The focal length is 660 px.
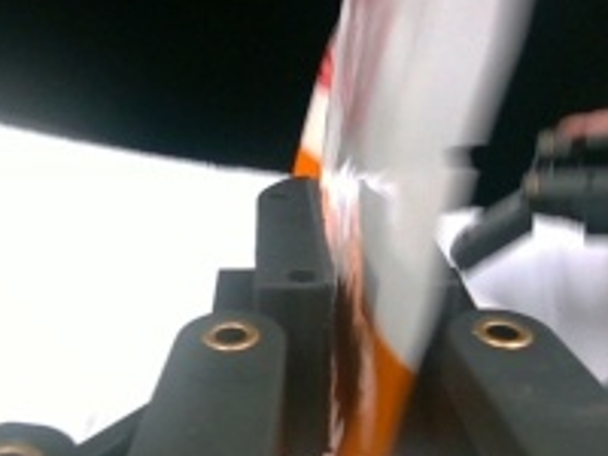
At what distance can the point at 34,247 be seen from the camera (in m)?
0.34

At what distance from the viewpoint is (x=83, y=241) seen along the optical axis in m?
0.35

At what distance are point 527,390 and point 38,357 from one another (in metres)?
0.26

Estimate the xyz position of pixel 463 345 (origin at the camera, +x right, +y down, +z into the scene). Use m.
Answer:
(0.018, 0.013, 0.075)

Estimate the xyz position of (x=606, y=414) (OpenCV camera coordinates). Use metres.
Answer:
(0.029, 0.018, 0.063)

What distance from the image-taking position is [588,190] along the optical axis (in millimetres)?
283

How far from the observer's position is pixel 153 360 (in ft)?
0.95

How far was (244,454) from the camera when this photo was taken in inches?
2.28

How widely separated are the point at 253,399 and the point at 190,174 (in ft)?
1.19

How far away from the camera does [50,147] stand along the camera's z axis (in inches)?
16.67

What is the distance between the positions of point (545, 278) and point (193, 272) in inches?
7.57

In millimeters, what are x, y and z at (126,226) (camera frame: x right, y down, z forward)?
(-100, -1, 367)

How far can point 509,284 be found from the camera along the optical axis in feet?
1.17

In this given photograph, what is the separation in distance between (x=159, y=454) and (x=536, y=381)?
0.04m

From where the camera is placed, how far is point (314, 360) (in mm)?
87

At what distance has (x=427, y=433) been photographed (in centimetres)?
8.5

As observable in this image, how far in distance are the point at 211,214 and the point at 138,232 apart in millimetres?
45
